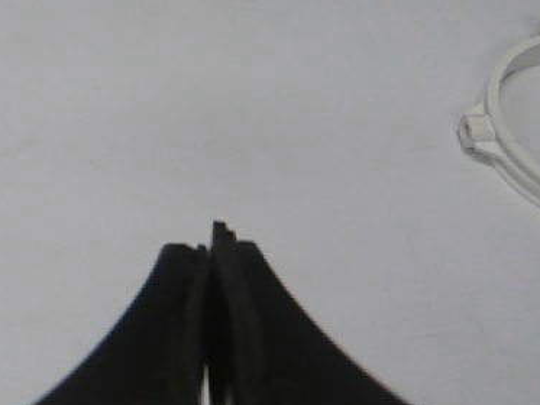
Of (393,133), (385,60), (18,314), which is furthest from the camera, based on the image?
(385,60)

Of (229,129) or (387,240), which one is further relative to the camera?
(229,129)

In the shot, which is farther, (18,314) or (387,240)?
(387,240)

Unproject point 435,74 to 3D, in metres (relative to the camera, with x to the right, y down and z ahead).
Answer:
(0.097, -0.076, 0.424)

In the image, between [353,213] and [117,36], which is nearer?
[353,213]

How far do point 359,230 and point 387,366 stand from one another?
67 millimetres

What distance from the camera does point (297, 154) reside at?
1.261 ft

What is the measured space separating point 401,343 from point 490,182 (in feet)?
0.349

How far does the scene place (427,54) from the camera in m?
0.432

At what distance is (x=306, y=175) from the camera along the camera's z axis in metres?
0.378

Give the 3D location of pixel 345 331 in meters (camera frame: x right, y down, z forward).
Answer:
(0.034, 0.058, 0.336)

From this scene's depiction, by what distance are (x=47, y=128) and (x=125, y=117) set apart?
4.3cm

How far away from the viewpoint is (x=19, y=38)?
15.98 inches

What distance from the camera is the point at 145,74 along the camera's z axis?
15.84 inches

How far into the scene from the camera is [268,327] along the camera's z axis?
0.306 feet

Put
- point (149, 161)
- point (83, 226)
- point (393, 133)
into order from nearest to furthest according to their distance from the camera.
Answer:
1. point (83, 226)
2. point (149, 161)
3. point (393, 133)

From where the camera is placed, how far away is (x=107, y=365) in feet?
0.269

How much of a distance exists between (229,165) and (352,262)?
0.264ft

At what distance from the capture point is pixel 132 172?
367mm

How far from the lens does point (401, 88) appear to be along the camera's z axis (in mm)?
416

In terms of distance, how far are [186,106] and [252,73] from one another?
0.152 feet

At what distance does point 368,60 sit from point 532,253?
141mm

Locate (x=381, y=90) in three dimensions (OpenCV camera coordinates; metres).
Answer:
(0.064, -0.065, 0.414)
